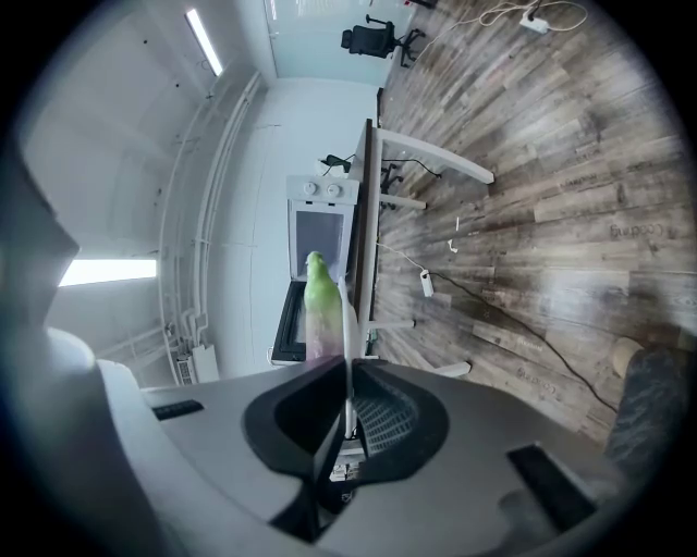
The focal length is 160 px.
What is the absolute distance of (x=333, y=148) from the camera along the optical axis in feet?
8.198

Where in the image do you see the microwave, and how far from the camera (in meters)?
(320, 234), 0.648 meters

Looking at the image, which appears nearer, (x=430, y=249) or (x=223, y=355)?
(x=430, y=249)

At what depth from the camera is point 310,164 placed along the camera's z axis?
2.488 meters

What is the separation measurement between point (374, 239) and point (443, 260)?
827 mm

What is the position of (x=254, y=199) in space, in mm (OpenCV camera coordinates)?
(-1600, -1271, 2430)

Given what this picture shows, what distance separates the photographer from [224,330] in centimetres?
251.2

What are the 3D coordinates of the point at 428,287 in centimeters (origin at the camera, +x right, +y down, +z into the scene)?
(65.5, 10.9, 127.2)

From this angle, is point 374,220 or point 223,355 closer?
point 374,220

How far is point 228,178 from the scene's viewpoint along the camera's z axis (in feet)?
7.560

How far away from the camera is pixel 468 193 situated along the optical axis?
0.861m

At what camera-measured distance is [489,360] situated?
0.662 metres

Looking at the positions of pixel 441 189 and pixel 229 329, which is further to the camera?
pixel 229 329

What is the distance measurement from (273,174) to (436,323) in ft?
10.314

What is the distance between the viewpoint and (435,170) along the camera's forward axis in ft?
3.906

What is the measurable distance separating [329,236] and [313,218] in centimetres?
10.3

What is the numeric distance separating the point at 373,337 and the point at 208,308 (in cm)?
295.5

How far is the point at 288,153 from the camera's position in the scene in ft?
7.941
